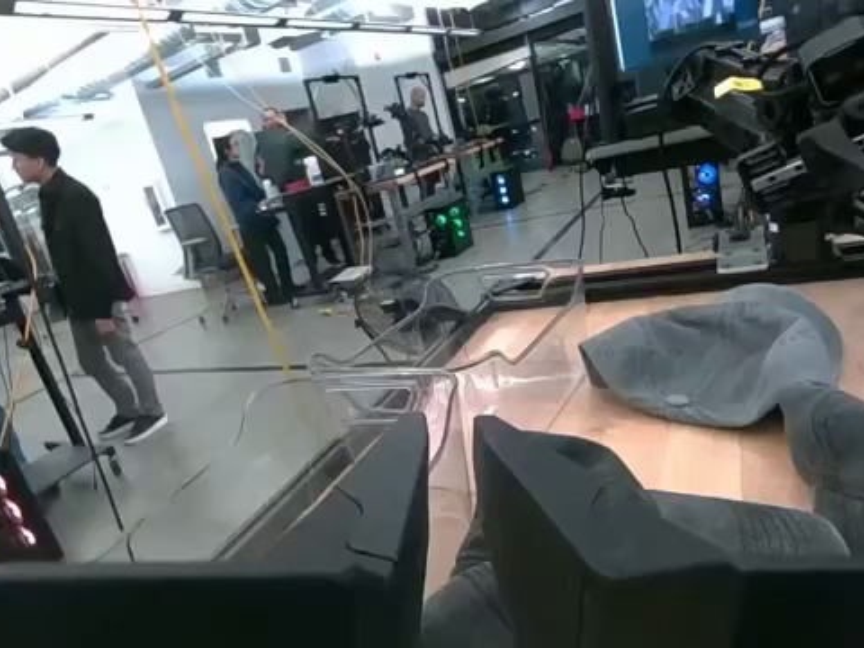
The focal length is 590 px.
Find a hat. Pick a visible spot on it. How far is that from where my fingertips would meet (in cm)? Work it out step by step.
Where the fingertips would meet: at (442, 431), depth ≈ 11.0 cm
Hat: at (697, 362), depth ≈ 49.3 cm
Forward = object depth − fingertip depth = 49.3 − 11.0 = 38.3 cm
Right of the fingertips ≈ 25.3 cm
Down from the fingertips ≈ 0.9 cm
Distance = √(forward² + right² + down²) = √(38.3² + 25.3² + 0.9²) = 45.9 cm
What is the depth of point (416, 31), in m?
5.238
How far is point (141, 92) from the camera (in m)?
4.820
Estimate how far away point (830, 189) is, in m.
0.470
